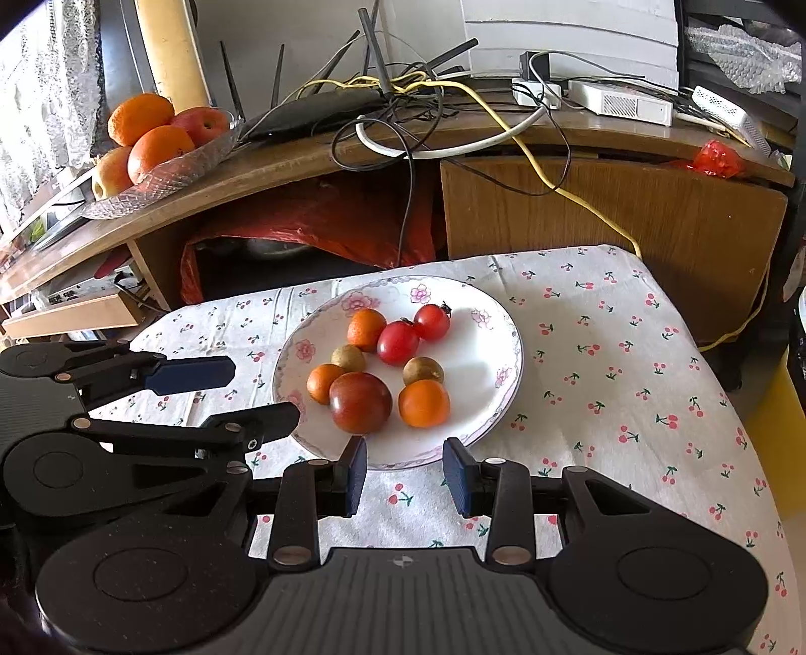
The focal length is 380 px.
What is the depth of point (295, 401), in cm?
26.6
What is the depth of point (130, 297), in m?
0.391
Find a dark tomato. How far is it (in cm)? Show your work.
Pixel: (360, 402)
Opposite edges: (353, 372), (368, 434)
Size in the image = √((368 - 353)² + (434 - 372)²) = 64 px
Real size ≈ 4.2 cm
Distance = focal length · real size / size in the image = 380 · 4.2 / 64 = 24.9 cm
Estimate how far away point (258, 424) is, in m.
0.156
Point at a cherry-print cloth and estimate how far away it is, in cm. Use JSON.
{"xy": [604, 328], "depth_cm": 28.4}
